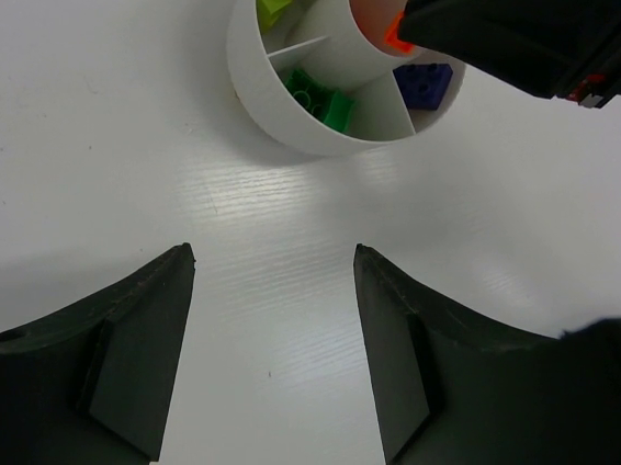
Distance from the fingertips to the blue brick at (x=425, y=82): 7.6 in.
The dark green brick at (x=320, y=103) lies roughly 6.8 in from the fingertips.
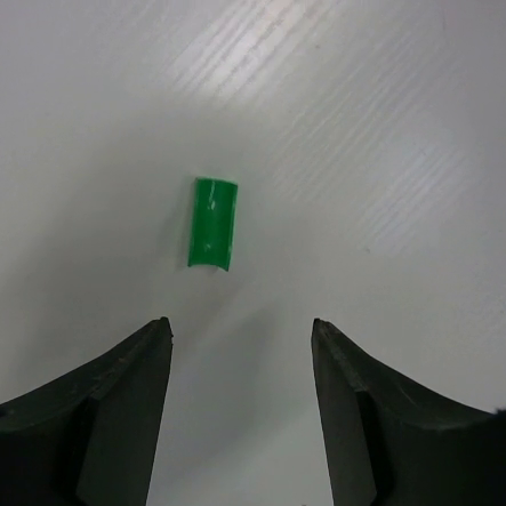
Distance from the fingertips to the small green lego: 1.8 in.
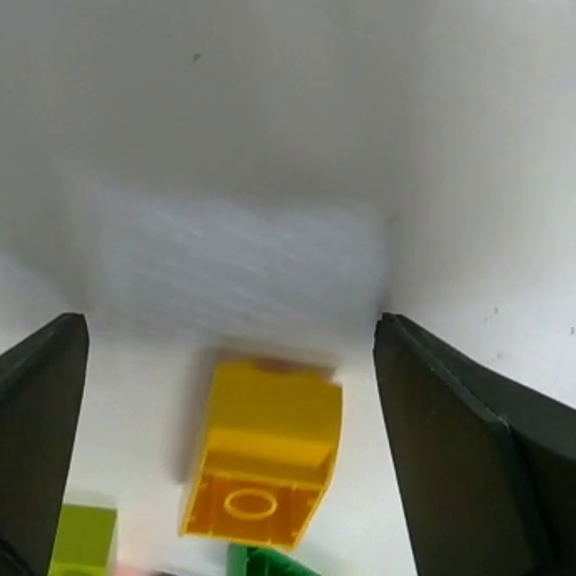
Distance from the fingertips to the lime brick at (x=75, y=561): 4.0 in.
